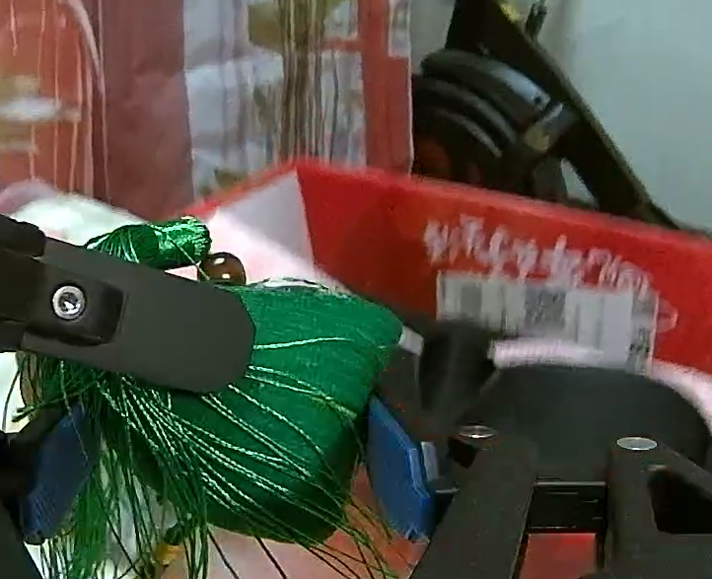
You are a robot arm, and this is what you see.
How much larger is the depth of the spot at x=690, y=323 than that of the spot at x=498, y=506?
11.4 in

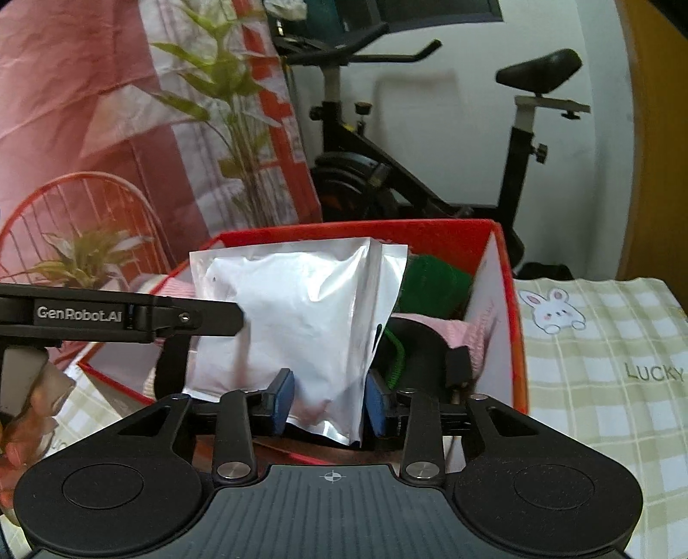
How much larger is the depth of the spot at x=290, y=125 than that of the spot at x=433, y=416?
31.0 in

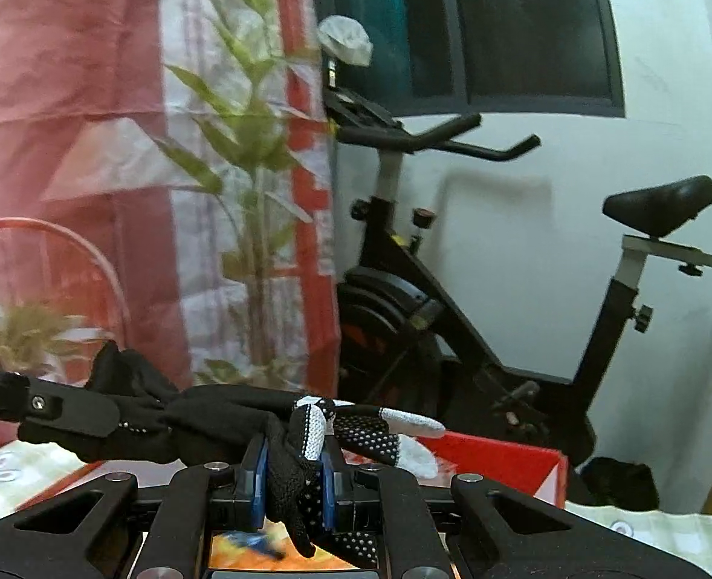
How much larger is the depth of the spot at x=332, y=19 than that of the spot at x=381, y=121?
11.3 in

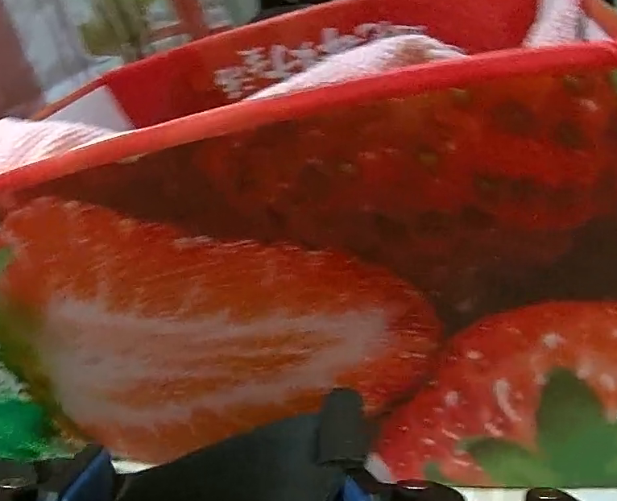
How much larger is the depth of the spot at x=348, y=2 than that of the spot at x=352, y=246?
7.3 in

